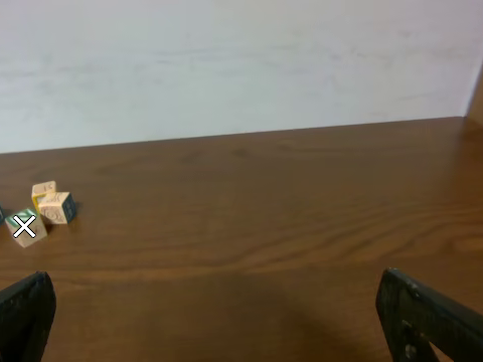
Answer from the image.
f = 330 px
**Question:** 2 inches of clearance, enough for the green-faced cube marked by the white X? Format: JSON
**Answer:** {"value": true}

